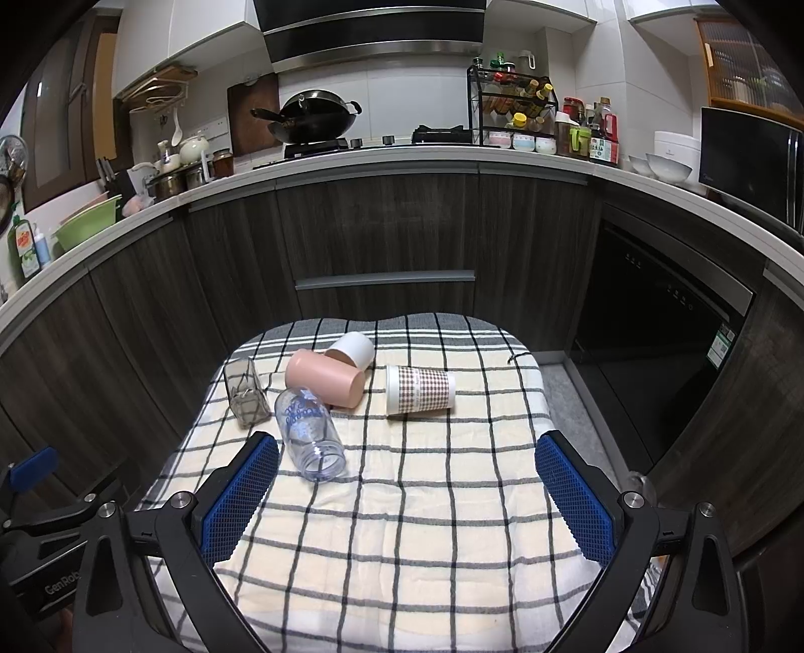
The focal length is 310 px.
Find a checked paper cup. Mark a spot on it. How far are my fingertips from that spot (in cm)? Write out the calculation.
Where the fingertips would meet: pixel (409, 430), depth ≈ 12.9 cm
Checked paper cup: pixel (419, 391), depth ≈ 40.9 cm
Ahead = object depth − fingertip depth = 40.9 − 12.9 = 28.0 cm
Right of the fingertips ≈ 1.6 cm
Down from the fingertips ≈ 2.4 cm
Straight-line distance = √(ahead² + right² + down²) = √(28.0² + 1.6² + 2.4²) = 28.1 cm
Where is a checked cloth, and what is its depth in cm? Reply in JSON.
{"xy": [427, 527], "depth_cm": 30.1}
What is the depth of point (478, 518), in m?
0.30
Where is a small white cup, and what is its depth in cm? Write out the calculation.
Location: (351, 348)
Edges: (336, 340), (374, 356)
Size in pixels = √((374 − 336)² + (356 − 340)²) = 41 px
Real size ≈ 6.7 cm
Distance = focal length × real size ÷ size in pixels = 310 × 6.7 ÷ 41 = 50.7 cm
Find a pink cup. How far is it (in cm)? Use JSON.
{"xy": [324, 377], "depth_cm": 43.0}
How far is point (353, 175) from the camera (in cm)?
76.9
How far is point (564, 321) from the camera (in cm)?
106.0
